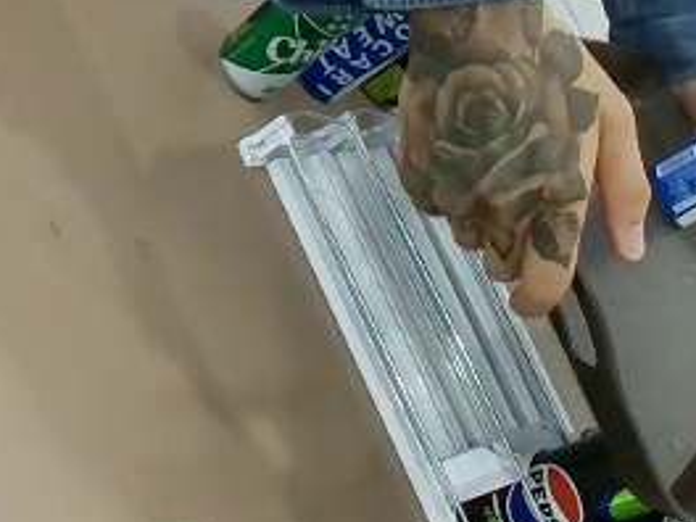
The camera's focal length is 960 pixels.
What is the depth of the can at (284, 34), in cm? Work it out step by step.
Physical size ≈ 5.0 cm
Edge pixels: (260, 5), (309, 64)
Size in the image = sqrt((309 - 260)^2 + (64 - 5)^2) = 77 px
Distance = focal length * physical size / size in the image = 960 * 5.0 / 77 = 62.3 cm
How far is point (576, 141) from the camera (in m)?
0.39
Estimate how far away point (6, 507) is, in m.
0.39
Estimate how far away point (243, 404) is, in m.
0.52
